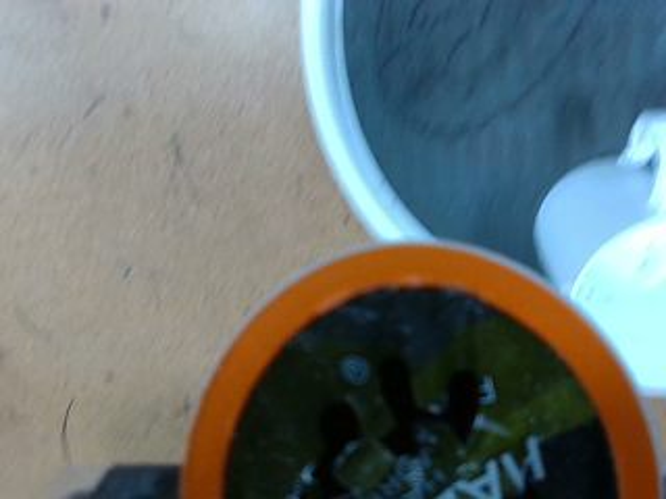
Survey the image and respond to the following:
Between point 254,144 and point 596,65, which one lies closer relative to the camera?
point 596,65

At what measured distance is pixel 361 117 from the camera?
0.28 m

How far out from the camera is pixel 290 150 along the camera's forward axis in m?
0.48

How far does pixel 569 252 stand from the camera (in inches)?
9.59

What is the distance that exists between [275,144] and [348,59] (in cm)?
21.2

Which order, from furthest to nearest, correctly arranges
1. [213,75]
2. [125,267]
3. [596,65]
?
[125,267] > [213,75] > [596,65]

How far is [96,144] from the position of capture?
0.49 meters

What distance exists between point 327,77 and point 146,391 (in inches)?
16.91

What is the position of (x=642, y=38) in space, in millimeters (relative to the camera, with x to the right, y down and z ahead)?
(122, -86, 262)

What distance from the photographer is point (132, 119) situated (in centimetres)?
48.0

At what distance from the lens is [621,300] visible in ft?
0.97

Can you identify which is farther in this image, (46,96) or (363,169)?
(46,96)

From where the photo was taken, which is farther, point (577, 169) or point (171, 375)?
point (171, 375)

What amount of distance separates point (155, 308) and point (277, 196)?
0.517 feet

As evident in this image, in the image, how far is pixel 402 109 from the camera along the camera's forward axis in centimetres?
28.2

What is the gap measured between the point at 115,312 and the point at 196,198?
140 mm

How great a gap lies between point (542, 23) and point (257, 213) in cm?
29.3

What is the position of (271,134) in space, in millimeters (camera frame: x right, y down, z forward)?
(-54, -85, 475)

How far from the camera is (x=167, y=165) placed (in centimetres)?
49.4

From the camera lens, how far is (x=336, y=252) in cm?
51.6

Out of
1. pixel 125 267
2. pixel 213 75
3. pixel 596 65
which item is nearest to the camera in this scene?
pixel 596 65

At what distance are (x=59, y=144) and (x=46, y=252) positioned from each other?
0.325 feet

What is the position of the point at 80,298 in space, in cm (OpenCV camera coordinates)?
(-22.9, 4.4, 55.7)
